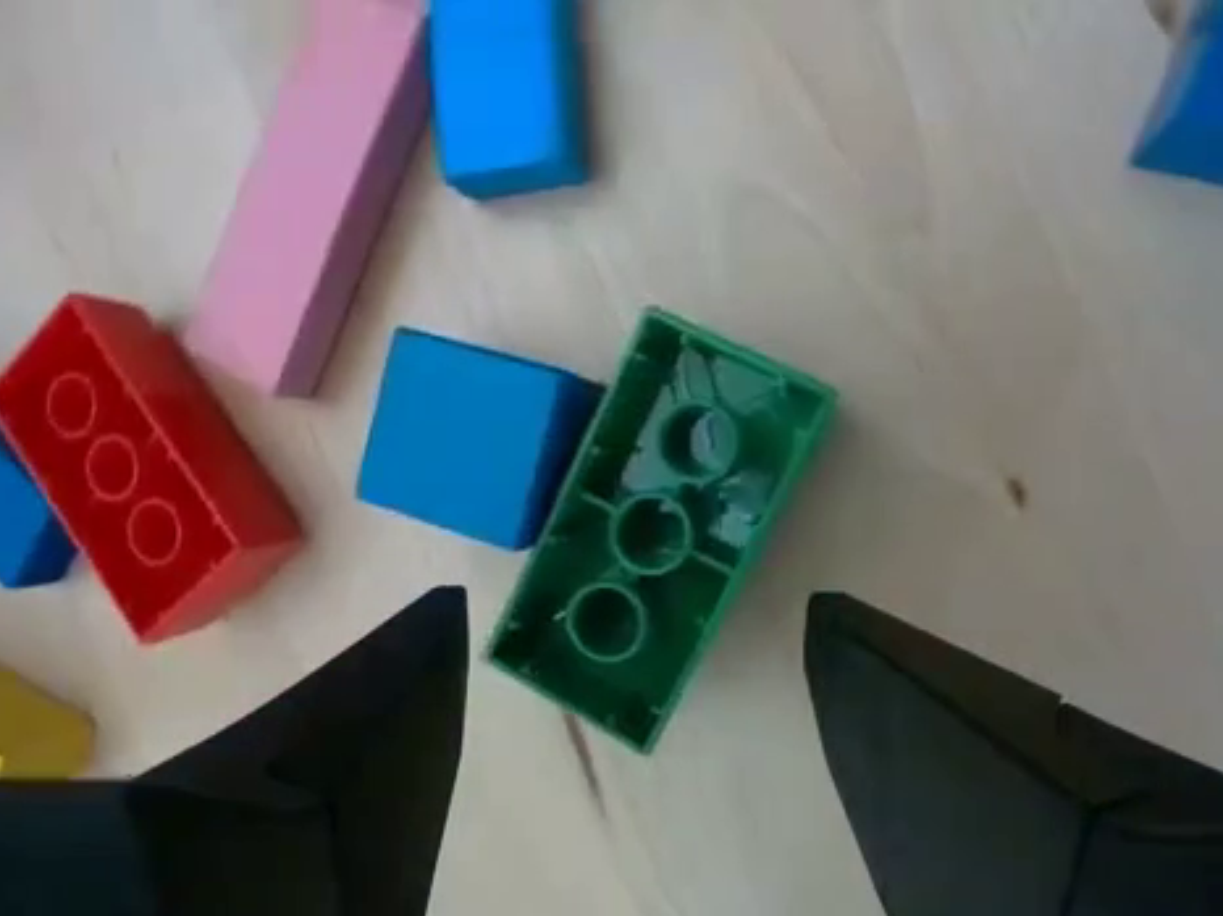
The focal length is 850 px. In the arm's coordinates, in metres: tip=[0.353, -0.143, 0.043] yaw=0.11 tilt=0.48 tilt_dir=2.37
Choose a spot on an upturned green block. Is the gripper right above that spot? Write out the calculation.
Upturned green block: pixel (660, 528)
Spot straight below the gripper: (654, 604)
Gap right in the picture ≈ 0.001 m
Gap up in the picture ≈ 0.012 m
Picture right, in the arm's axes = (cos(yaw), sin(yaw)) = (cos(0.11), sin(0.11)) = (0.994, 0.110)
Picture up, in the arm's axes = (-sin(yaw), cos(yaw)) = (-0.110, 0.994)
Move = gap right × picture right + gap up × picture up = 0.001 × (0.994, 0.110) + 0.012 × (-0.110, 0.994) = (0.000, 0.012) m
Target = tip + move = (0.353, -0.143) + (0.000, 0.012) = (0.353, -0.131) m
Distance to move = √(0.000² + 0.012²) = 0.012 m
Lined up (within 0.02 m)? 0.012 < 0.02, so yes
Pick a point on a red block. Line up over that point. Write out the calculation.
Red block: pixel (143, 465)
Spot straight below the gripper: (654, 604)
Gap right in the picture ≈ -0.100 m
Gap up in the picture ≈ 0.024 m
Picture right, in the arm's axes = (cos(yaw), sin(yaw)) = (cos(0.11), sin(0.11)) = (0.994, 0.110)
Picture up, in the arm's axes = (-sin(yaw), cos(yaw)) = (-0.110, 0.994)
Move = gap right × picture right + gap up × picture up = -0.100 × (0.994, 0.110) + 0.024 × (-0.110, 0.994) = (-0.102, 0.013) m
Target = tip + move = (0.353, -0.143) + (-0.102, 0.013) = (0.251, -0.130) m
Distance to move = √((-0.102)² + 0.013²) = 0.103 m
Lined up before the move (within 0.02 m)? 0.103 ≥ 0.02, so no
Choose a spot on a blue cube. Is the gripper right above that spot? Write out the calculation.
Blue cube: pixel (457, 437)
Spot straight below the gripper: (654, 604)
Gap right in the picture ≈ -0.029 m
Gap up in the picture ≈ 0.027 m
Picture right, in the arm's axes = (cos(yaw), sin(yaw)) = (cos(0.11), sin(0.11)) = (0.994, 0.110)
Picture up, in the arm's axes = (-sin(yaw), cos(yaw)) = (-0.110, 0.994)
Move = gap right × picture right + gap up × picture up = -0.029 × (0.994, 0.110) + 0.027 × (-0.110, 0.994) = (-0.032, 0.024) m
Target = tip + move = (0.353, -0.143) + (-0.032, 0.024) = (0.321, -0.119) m
Distance to move = √((-0.032)² + 0.024²) = 0.040 m
Lined up (within 0.02 m)? 0.040 ≥ 0.02, so no
